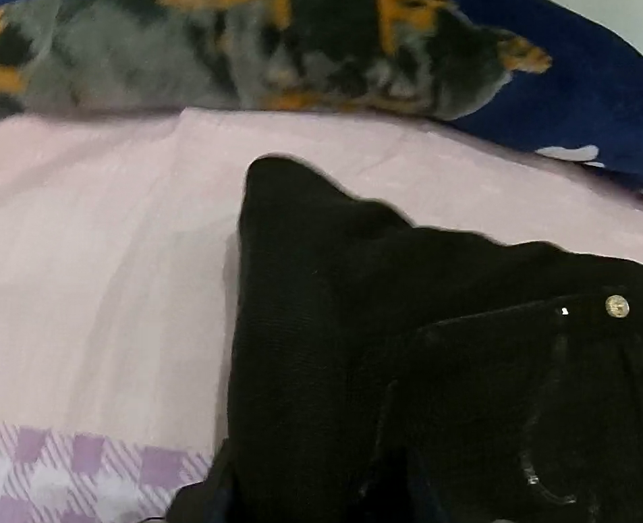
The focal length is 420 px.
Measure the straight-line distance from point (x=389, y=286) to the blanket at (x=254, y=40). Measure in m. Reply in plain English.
Somewhere around 0.17 m.
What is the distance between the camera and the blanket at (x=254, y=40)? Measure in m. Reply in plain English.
Estimated at 0.21 m.
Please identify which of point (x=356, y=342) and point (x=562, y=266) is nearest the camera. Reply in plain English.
Point (x=356, y=342) is closer.
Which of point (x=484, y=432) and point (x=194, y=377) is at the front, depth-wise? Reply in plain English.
Point (x=484, y=432) is the nearer one.
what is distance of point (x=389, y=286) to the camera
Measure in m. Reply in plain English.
I'd estimate 0.12 m.
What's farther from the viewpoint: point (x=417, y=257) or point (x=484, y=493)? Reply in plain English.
Farther: point (x=417, y=257)
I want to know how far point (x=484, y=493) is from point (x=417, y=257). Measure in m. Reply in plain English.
I get 0.07 m.
